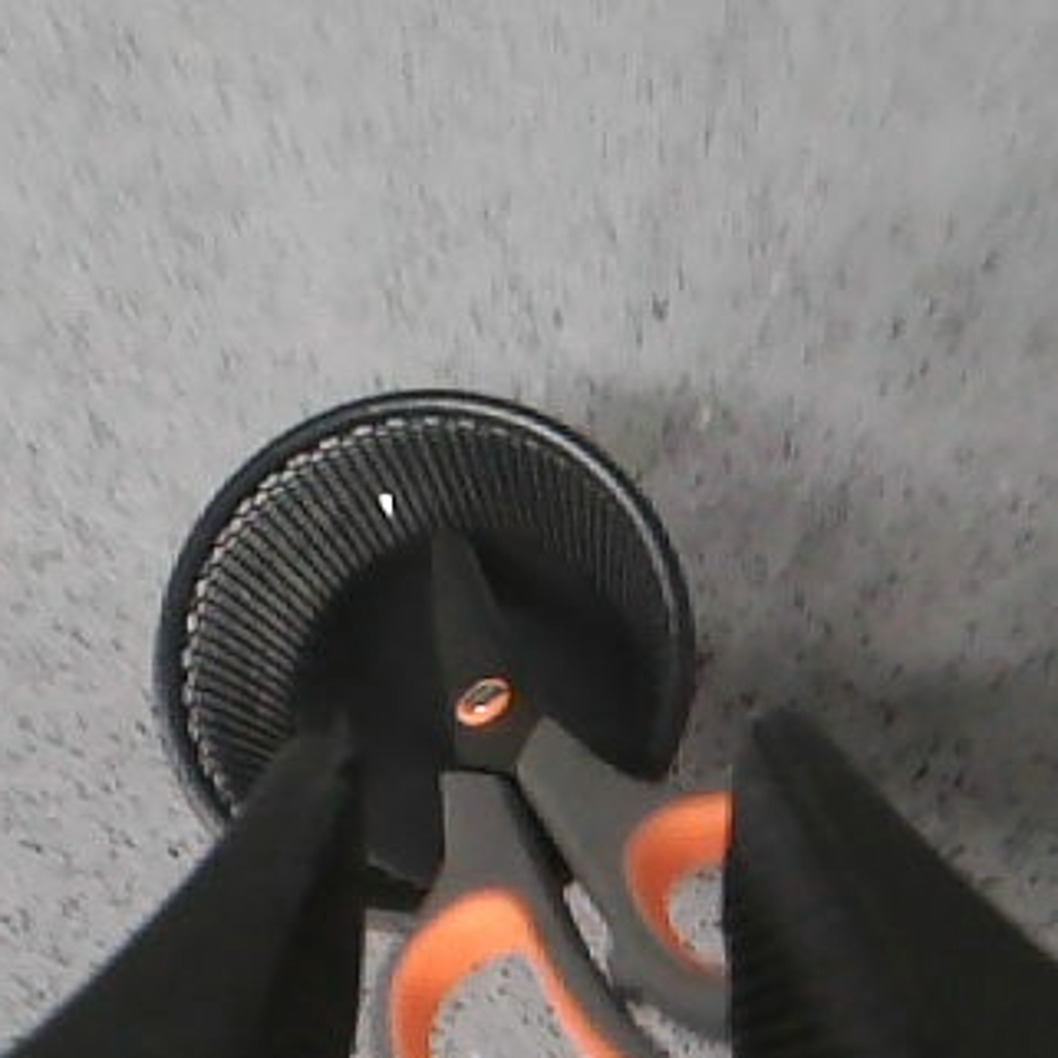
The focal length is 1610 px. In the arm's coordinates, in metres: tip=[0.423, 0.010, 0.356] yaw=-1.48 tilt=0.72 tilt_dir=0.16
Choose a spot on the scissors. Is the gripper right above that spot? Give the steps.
Scissors: pixel (525, 786)
Spot straight below the gripper: (609, 926)
Offset right in the image ≈ -0.013 m
Offset up in the image ≈ 0.022 m
Image right, in the arm's axes = (cos(yaw), sin(yaw)) = (cos(-1.48), sin(-1.48)) = (0.091, -0.996)
Image up, in the arm's axes = (-sin(yaw), cos(yaw)) = (0.996, 0.091)
Move = offset right × image right + offset up × image up = -0.013 × (0.091, -0.996) + 0.022 × (0.996, 0.091) = (0.021, 0.015) m
New position = tip + move = (0.423, 0.010) + (0.021, 0.015) = (0.444, 0.025) m
Length of the move = √(0.021² + 0.015²) = 0.026 m
Lined up (within 0.02 m)? 0.026 ≥ 0.02, so no
